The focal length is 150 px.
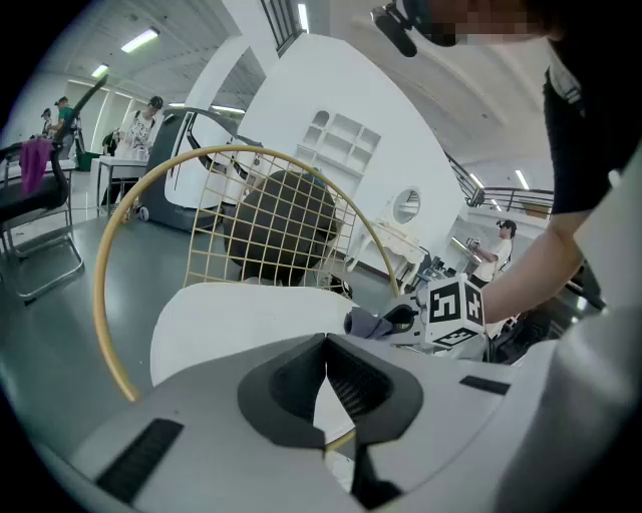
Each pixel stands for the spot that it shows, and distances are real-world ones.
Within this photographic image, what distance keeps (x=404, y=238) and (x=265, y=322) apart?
220.5cm

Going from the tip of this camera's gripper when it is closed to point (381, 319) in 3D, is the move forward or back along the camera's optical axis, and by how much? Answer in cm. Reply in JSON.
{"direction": "forward", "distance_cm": 15.9}

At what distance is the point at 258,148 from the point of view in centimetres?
26.9

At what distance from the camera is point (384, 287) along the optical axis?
229.0cm

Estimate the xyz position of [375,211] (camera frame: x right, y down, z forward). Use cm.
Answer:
(78.7, -71.0, 220.7)

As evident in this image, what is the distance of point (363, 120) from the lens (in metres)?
1.707

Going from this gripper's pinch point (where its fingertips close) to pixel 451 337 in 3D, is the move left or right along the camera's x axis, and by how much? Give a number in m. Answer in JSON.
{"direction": "right", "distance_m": 0.155}

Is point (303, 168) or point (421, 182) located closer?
point (303, 168)

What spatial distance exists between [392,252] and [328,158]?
5.753 ft

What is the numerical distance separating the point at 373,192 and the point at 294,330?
7.467ft

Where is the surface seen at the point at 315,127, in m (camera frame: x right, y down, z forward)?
(-0.119, -1.757, 1.666)

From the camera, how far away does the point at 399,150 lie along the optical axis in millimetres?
1873

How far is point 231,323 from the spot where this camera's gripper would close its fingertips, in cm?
18.1

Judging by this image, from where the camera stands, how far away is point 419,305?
219 mm

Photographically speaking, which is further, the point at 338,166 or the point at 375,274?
the point at 375,274

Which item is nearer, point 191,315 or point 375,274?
point 191,315

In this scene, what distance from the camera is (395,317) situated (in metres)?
0.292

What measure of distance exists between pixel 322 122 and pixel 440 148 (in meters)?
2.014

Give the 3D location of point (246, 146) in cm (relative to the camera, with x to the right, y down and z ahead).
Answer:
(-15.9, -22.8, 24.8)

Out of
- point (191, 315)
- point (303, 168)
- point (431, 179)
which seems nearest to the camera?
point (191, 315)

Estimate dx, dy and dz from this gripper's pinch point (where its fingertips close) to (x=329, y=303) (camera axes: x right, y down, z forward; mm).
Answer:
(6, 65, 275)

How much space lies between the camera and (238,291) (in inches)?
10.56

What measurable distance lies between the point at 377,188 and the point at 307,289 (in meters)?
2.180

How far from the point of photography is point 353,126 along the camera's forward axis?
170.8 cm

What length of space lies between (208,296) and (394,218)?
8.267 feet

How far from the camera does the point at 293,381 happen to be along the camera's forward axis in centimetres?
6.9

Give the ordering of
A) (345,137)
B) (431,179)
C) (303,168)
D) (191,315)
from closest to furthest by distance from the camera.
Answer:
(191,315) → (303,168) → (345,137) → (431,179)
